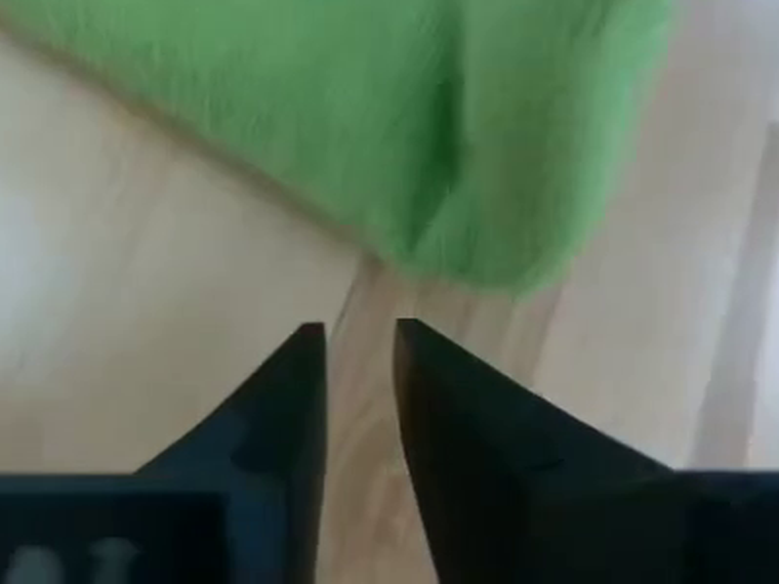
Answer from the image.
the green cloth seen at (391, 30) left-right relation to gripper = Right
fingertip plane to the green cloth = 5.6 centimetres
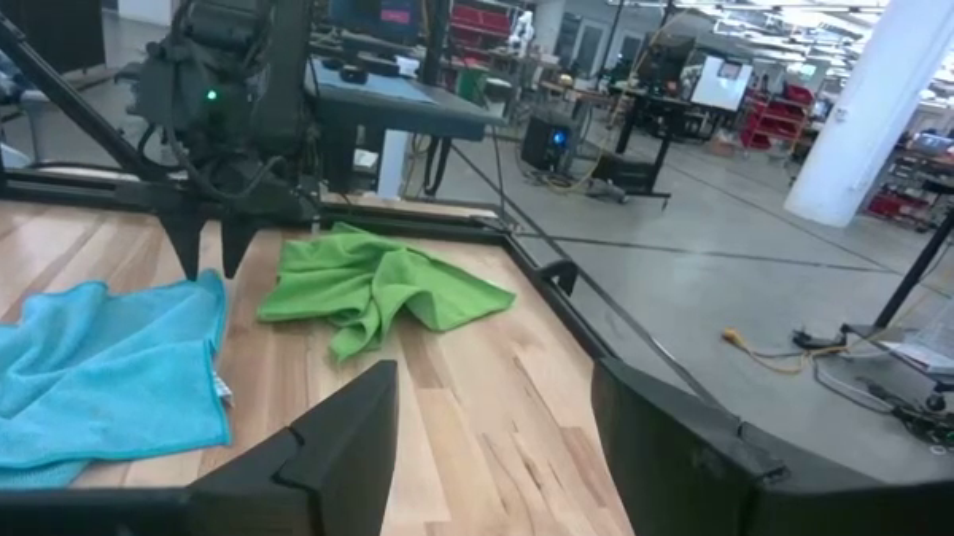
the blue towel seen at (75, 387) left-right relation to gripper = Left
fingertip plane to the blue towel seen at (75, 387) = 24.5 centimetres
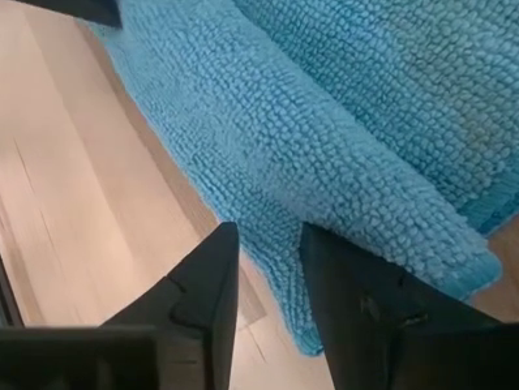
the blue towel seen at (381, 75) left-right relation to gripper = Right
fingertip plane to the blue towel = 0.7 centimetres
